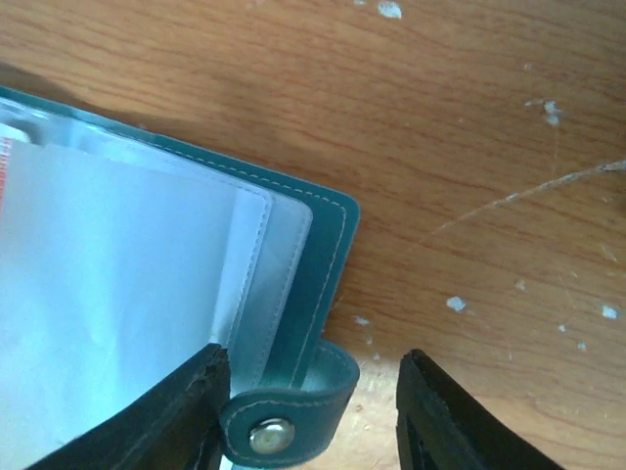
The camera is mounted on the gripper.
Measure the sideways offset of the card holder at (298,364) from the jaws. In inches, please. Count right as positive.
-0.2
